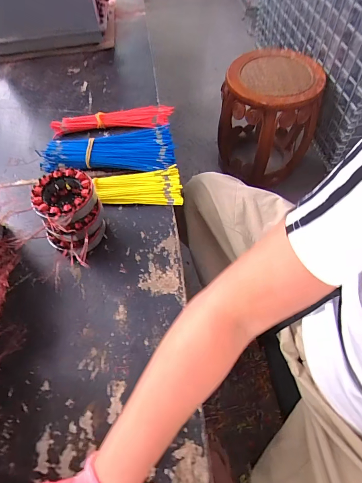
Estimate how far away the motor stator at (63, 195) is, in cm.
44.2
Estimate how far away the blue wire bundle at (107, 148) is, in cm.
57.4
